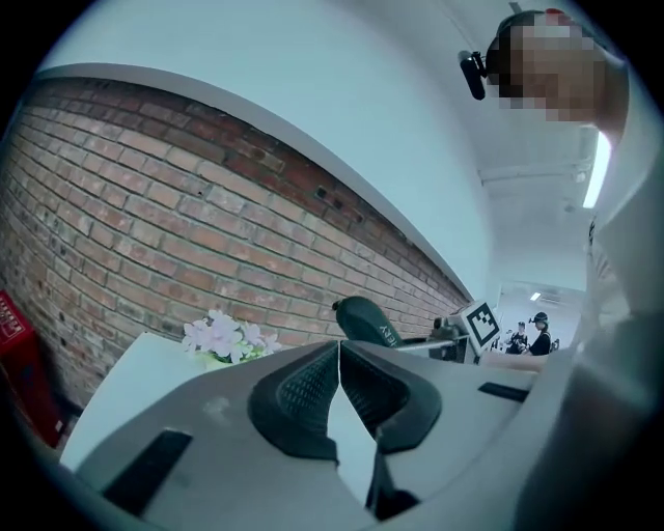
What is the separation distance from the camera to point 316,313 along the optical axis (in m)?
0.58

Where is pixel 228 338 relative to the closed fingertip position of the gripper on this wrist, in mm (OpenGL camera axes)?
(-233, -103, -167)

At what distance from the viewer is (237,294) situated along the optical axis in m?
0.42

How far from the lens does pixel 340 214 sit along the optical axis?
58.4 cm

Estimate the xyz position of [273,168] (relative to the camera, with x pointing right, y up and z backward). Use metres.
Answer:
(-0.198, 0.307, -0.436)

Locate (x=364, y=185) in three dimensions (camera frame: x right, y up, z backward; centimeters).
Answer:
(9.6, 26.5, -48.3)

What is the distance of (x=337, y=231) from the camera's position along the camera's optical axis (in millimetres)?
585

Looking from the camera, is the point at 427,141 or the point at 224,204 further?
the point at 427,141

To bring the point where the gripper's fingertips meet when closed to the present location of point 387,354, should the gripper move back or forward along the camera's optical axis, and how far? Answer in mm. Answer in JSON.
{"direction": "back", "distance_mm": 27}

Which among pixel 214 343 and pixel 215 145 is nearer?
pixel 214 343

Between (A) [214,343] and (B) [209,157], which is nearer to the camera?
(A) [214,343]

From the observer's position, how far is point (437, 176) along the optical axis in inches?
27.82

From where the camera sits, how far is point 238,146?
36.7 cm

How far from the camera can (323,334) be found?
1.970 feet

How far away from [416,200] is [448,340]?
0.60m

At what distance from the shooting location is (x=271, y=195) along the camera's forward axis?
17.56 inches

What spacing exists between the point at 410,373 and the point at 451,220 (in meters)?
1.09

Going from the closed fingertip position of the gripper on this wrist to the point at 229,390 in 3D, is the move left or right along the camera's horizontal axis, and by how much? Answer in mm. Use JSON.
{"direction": "left", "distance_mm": 51}

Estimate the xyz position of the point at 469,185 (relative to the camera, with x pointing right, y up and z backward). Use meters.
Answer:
(1.208, 0.722, -1.071)

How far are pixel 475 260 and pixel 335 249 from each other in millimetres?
1623

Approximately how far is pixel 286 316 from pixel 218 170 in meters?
0.51

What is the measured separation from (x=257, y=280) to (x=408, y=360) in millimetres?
472

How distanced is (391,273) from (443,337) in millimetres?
584

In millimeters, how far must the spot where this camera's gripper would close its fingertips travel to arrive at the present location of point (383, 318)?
129

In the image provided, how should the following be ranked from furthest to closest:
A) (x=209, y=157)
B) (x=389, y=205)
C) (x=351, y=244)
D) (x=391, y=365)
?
(x=351, y=244)
(x=389, y=205)
(x=209, y=157)
(x=391, y=365)

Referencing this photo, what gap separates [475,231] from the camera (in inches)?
47.99

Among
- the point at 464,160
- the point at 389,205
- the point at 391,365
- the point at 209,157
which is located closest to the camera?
the point at 391,365
